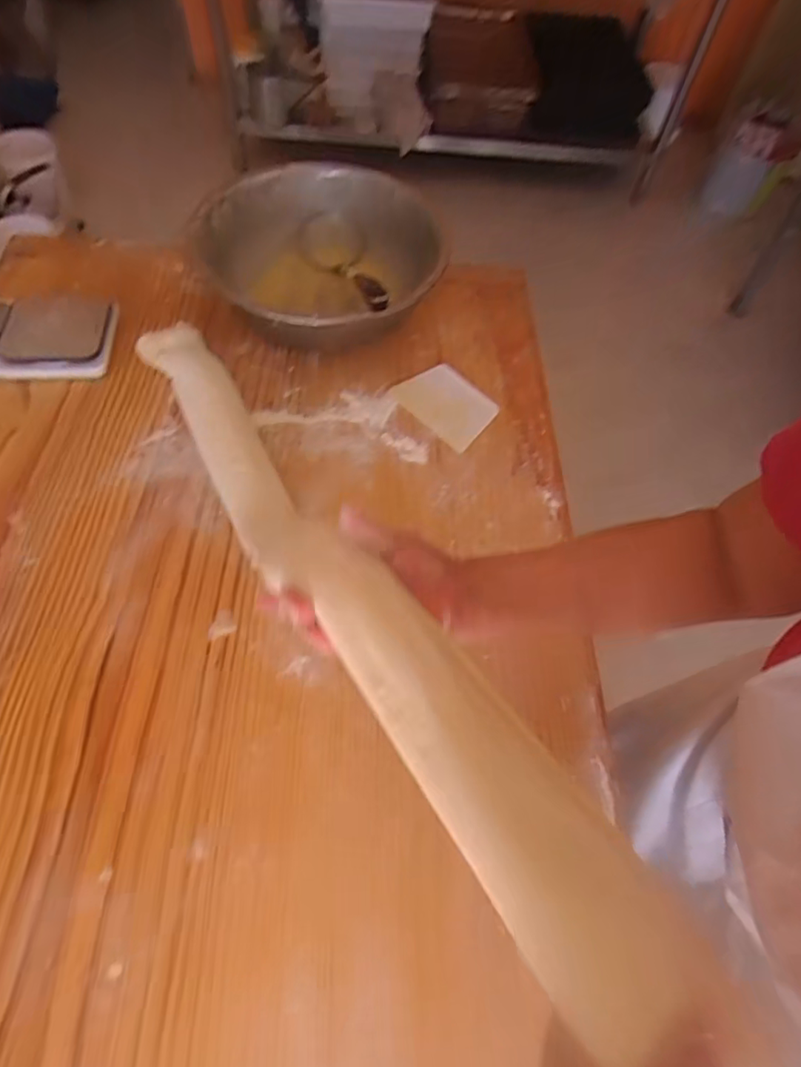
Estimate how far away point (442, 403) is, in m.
0.708
